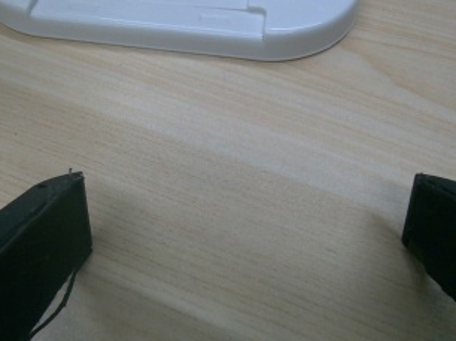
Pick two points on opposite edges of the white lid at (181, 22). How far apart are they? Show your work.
Actual size ≈ 14.4 cm
Edge pixels: (5, 22), (352, 22)
Size in the image = 352 - 5 = 347 px
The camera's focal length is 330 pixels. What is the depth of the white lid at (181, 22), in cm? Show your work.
Distance from the camera = focal length × actual size / size in the image = 330 × 14.4 / 347 = 13.7 cm
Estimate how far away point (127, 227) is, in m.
0.100
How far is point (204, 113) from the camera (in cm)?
11.9
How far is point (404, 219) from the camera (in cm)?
10.0
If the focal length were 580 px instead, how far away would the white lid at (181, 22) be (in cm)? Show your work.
Distance from the camera = focal length × actual size / size in the image = 580 × 14.4 / 347 = 24.1 cm
